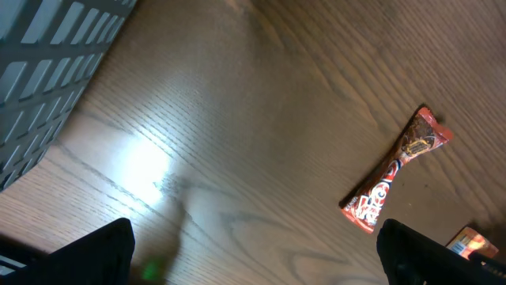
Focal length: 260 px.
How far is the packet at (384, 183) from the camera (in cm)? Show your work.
Actual span ≈ 17.0 cm
Endpoints: (352, 221), (436, 122)
Span in the image = sqrt((436 - 352)^2 + (221 - 122)^2) = 130 px
Distance = focal length * actual span / span in the image = 260 * 17.0 / 130 = 34.0 cm
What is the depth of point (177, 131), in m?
0.304
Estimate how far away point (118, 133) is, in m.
0.296
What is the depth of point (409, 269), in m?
0.078
